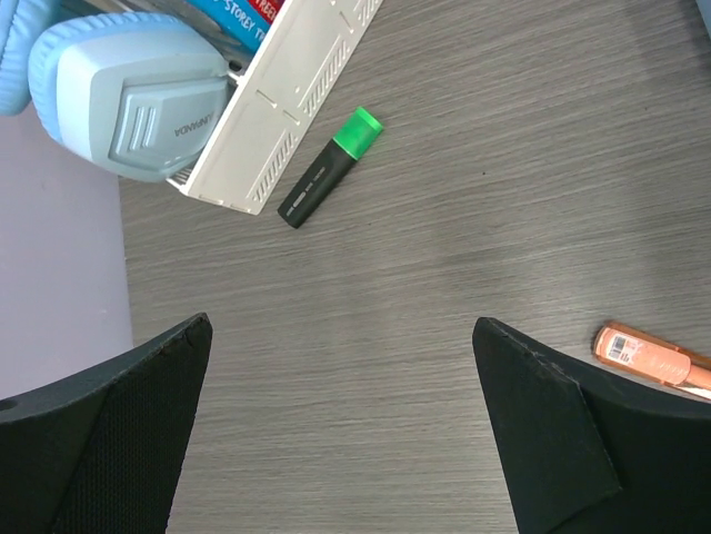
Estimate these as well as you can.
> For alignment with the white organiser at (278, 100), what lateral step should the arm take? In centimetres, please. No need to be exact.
5 cm to the left to line up with the white organiser at (278, 100).
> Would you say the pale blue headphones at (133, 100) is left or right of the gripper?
The pale blue headphones at (133, 100)? left.
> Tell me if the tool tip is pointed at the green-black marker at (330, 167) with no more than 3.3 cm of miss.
No
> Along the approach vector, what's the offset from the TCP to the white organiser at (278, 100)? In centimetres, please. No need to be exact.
The white organiser at (278, 100): 21 cm.
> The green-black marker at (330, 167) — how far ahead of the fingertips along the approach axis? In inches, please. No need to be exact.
It's 8 in.
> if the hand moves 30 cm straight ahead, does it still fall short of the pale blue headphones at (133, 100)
No
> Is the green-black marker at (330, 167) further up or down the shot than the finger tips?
In the shot, the green-black marker at (330, 167) appears further up.
